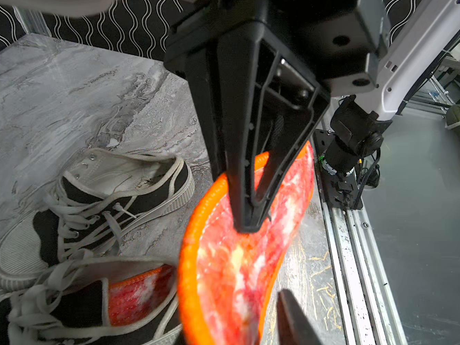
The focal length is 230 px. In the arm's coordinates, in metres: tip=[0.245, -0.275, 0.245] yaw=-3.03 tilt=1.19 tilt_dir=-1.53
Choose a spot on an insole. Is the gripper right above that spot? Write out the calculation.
Insole: pixel (136, 295)
Going straight down, the gripper lands at: (249, 302)
Error right in the picture ~ -0.095 m
Error up in the picture ~ 0.049 m
Picture right, in the arm's axes = (cos(yaw), sin(yaw)) = (cos(-3.03), sin(-3.03)) = (-0.994, -0.111)
Picture up, in the arm's axes = (-sin(yaw), cos(yaw)) = (0.111, -0.994)
Move = error right * picture right + error up * picture up = -0.095 * (-0.994, -0.111) + 0.049 * (0.111, -0.994) = (0.100, -0.038) m
New position = tip + move = (0.245, -0.275) + (0.100, -0.038) = (0.345, -0.313) m
Distance to move = sqrt(0.100**2 + (-0.038)**2) = 0.107 m
Lined up (within 0.02 m)? 0.107 >= 0.02, so no
